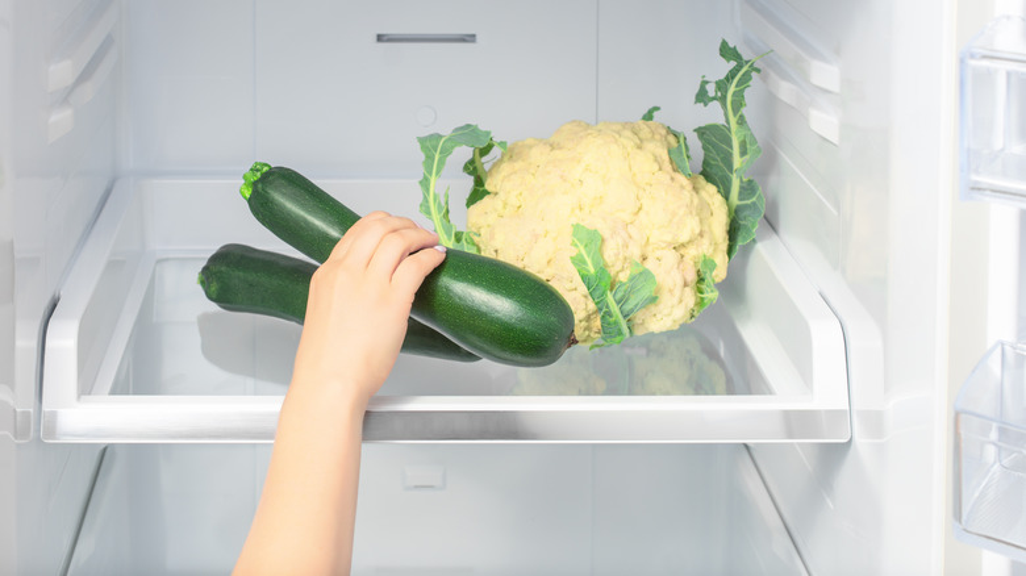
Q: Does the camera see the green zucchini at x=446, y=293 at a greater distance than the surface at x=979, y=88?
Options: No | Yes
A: Yes
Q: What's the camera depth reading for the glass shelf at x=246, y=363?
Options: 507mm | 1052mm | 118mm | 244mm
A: 1052mm
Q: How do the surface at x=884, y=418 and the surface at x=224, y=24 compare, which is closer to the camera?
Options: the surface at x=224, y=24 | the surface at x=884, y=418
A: the surface at x=884, y=418
